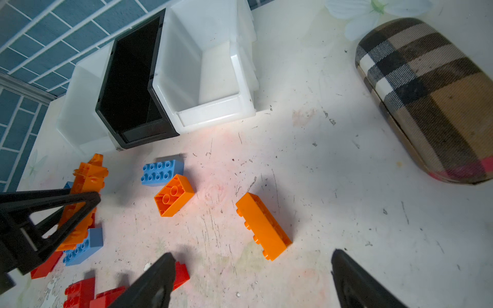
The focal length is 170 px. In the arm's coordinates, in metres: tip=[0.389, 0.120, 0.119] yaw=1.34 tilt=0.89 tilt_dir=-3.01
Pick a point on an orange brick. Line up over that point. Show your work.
Orange brick: pixel (261, 222)
Spot straight below the gripper: (282, 246)
Error right in the picture ≈ -0.021 m
Error up in the picture ≈ 0.019 m
Picture right, in the arm's axes = (cos(yaw), sin(yaw)) = (cos(1.34), sin(1.34)) = (0.229, 0.973)
Picture up, in the arm's axes = (-sin(yaw), cos(yaw)) = (-0.973, 0.229)
Move = error right · picture right + error up · picture up = -0.021 · (0.229, 0.973) + 0.019 · (-0.973, 0.229) = (-0.023, -0.016) m
Target = tip + move = (0.389, 0.120) + (-0.023, -0.016) = (0.366, 0.104) m
Distance to move = √((-0.023)² + (-0.016)²) = 0.028 m
Lined up to begin with (within 0.02 m)? 0.028 ≥ 0.02, so no
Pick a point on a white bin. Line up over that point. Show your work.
White bin: pixel (204, 82)
Spot straight below the gripper: (282, 246)
Error right in the picture ≈ -0.129 m
Error up in the picture ≈ 0.237 m
Picture right, in the arm's axes = (cos(yaw), sin(yaw)) = (cos(1.34), sin(1.34)) = (0.229, 0.973)
Picture up, in the arm's axes = (-sin(yaw), cos(yaw)) = (-0.973, 0.229)
Move = error right · picture right + error up · picture up = -0.129 · (0.229, 0.973) + 0.237 · (-0.973, 0.229) = (-0.260, -0.071) m
Target = tip + move = (0.389, 0.120) + (-0.260, -0.071) = (0.129, 0.049) m
Distance to move = √((-0.260)² + (-0.071)²) = 0.270 m
Lined up to begin with (within 0.02 m)? 0.270 ≥ 0.02, so no
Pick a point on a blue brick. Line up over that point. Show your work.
Blue brick: pixel (160, 172)
Spot straight below the gripper: (282, 246)
Error right in the picture ≈ -0.186 m
Error up in the picture ≈ 0.087 m
Picture right, in the arm's axes = (cos(yaw), sin(yaw)) = (cos(1.34), sin(1.34)) = (0.229, 0.973)
Picture up, in the arm's axes = (-sin(yaw), cos(yaw)) = (-0.973, 0.229)
Move = error right · picture right + error up · picture up = -0.186 · (0.229, 0.973) + 0.087 · (-0.973, 0.229) = (-0.127, -0.161) m
Target = tip + move = (0.389, 0.120) + (-0.127, -0.161) = (0.262, -0.041) m
Distance to move = √((-0.127)² + (-0.161)²) = 0.205 m
Lined up to begin with (within 0.02 m)? 0.205 ≥ 0.02, so no
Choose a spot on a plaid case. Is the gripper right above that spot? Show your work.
Plaid case: pixel (432, 91)
Spot straight below the gripper: (282, 246)
Error right in the picture ≈ 0.137 m
Error up in the picture ≈ 0.118 m
Picture right, in the arm's axes = (cos(yaw), sin(yaw)) = (cos(1.34), sin(1.34)) = (0.229, 0.973)
Picture up, in the arm's axes = (-sin(yaw), cos(yaw)) = (-0.973, 0.229)
Move = error right · picture right + error up · picture up = 0.137 · (0.229, 0.973) + 0.118 · (-0.973, 0.229) = (-0.083, 0.160) m
Target = tip + move = (0.389, 0.120) + (-0.083, 0.160) = (0.306, 0.280) m
Distance to move = √((-0.083)² + 0.160²) = 0.180 m
Lined up (within 0.02 m)? 0.180 ≥ 0.02, so no
